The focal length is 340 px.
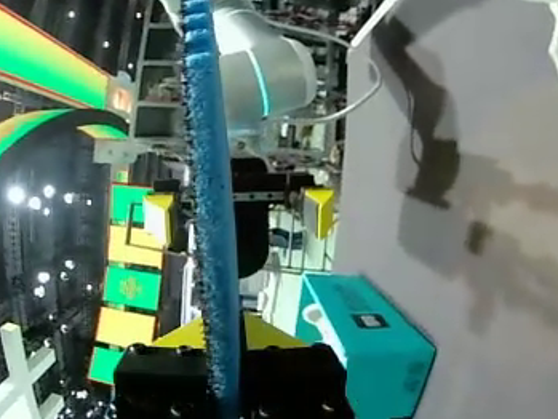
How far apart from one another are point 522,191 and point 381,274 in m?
0.398

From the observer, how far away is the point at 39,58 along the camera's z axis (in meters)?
3.543

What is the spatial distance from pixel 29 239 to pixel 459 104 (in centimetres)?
605.4

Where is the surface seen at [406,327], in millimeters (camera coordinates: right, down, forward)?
(204, 185, 486)

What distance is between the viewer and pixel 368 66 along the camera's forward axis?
80.0 centimetres

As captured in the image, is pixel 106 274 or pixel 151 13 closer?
pixel 151 13

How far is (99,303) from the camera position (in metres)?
6.389

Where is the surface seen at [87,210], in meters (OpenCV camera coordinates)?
(-3.794, 0.054, 5.966)

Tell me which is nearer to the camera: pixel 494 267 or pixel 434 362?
pixel 494 267

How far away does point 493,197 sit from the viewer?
0.337 meters

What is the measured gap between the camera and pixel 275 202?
288 mm

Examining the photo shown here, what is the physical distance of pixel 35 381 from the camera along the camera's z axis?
4.419m

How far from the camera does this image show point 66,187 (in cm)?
533.7

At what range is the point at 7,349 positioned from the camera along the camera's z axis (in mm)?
3730

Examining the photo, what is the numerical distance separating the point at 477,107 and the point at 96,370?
25.610ft

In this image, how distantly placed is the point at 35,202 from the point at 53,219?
1.862ft

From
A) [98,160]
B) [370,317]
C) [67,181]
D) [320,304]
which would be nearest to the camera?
[370,317]

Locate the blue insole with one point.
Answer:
(202,128)
